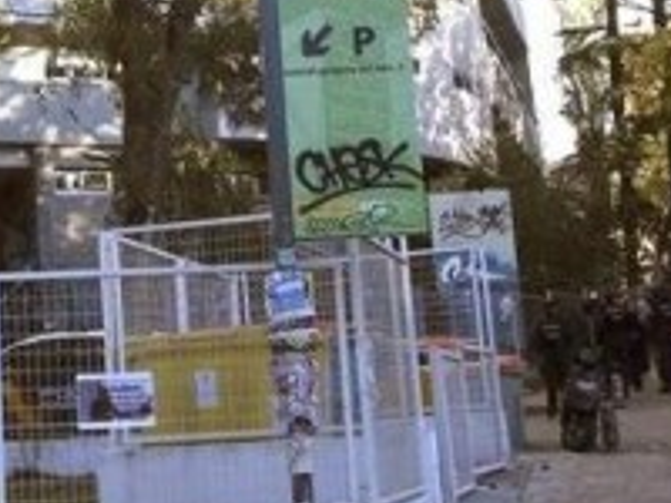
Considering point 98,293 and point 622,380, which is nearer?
point 98,293

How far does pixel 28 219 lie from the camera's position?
3955 centimetres

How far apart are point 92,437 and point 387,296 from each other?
282cm

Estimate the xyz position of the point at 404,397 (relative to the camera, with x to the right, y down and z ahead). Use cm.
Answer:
(44, 95, 1262)

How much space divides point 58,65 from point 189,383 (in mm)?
16812

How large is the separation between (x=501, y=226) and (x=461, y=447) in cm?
972

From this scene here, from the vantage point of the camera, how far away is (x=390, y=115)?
983cm

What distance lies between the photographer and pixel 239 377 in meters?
11.9

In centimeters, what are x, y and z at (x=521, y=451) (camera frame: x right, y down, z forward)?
(191, 208, 2027)

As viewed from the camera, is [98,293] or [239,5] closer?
[98,293]

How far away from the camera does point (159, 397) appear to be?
12.0 meters

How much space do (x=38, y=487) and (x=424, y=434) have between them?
345 cm

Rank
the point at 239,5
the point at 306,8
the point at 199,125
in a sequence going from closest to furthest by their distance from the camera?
the point at 306,8 → the point at 239,5 → the point at 199,125

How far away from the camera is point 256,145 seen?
114 ft

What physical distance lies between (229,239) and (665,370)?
1816 cm

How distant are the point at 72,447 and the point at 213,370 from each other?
5.94 feet

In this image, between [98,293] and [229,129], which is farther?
[229,129]

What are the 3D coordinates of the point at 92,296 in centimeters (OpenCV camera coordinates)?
(-139, 26, 1084)

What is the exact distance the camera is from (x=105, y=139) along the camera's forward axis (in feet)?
126

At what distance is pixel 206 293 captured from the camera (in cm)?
1174

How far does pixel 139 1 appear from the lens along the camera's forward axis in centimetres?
2021

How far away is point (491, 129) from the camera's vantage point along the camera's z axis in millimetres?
50682

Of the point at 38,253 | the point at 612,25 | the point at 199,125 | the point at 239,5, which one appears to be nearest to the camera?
the point at 239,5
